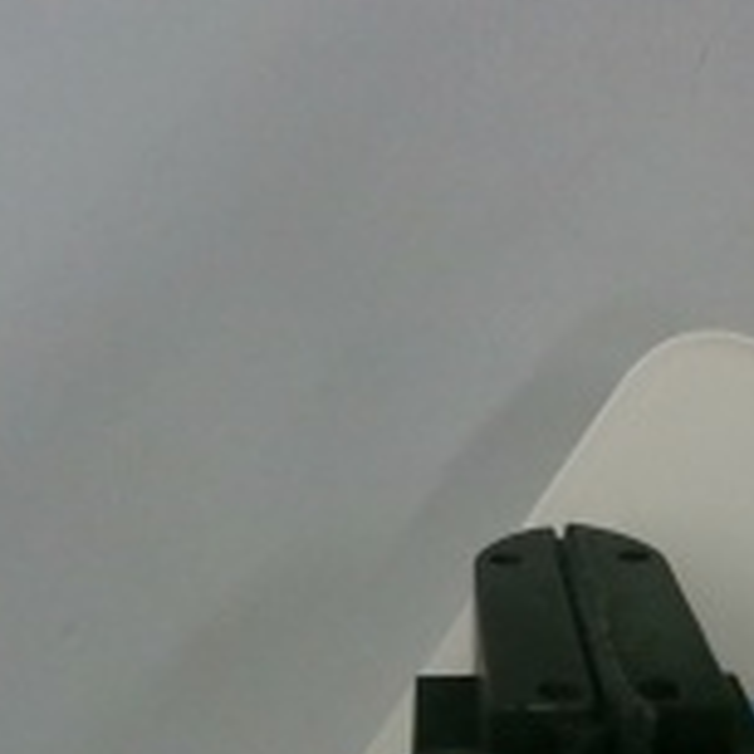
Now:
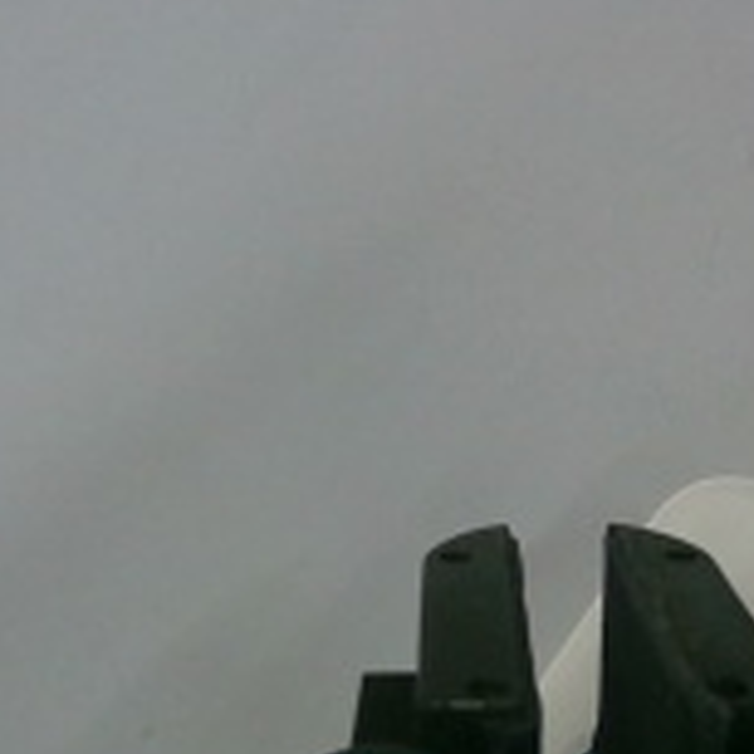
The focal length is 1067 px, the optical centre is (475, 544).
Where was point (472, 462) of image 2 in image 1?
[427, 322]
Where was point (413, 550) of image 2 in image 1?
[363, 423]
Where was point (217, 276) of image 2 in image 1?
[137, 114]
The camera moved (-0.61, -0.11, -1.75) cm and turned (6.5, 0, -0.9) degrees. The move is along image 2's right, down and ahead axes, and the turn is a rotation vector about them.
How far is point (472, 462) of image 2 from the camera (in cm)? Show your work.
Match in image 1: (427, 322)
Lens distortion: small
Without the rotation = (427, 322) rotated by (-6.5, 0, 0.9) degrees = (430, 445)
Shift in x = 430 − 472 = -42 px
Pixels from centre = 430 − 475 = -45 px
Depth = (focal length × move right − pixels from centre × move ahead) ÷ shift = (1067 × (-0.61) − (-45) × (-1.75)) ÷ (-42) = (-650.87 − 78.75) ÷ (-42) = -729.62 ÷ (-42) = 17.4 cm
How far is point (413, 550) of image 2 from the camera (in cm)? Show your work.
Match in image 1: (363, 423)
Lens distortion: small
Without the rotation = (363, 423) rotated by (-6.5, 0, 0.9) degrees = (365, 543)
Shift in x = 365 − 413 = -48 px
Pixels from centre = 365 − 475 = -110 px
Depth = (focal length × move right − pixels from centre × move ahead) ÷ shift = (1067 × (-0.61) − (-110) × (-1.75)) ÷ (-48) = (-650.87 − 192.5) ÷ (-48) = -843.37 ÷ (-48) = 17.6 cm
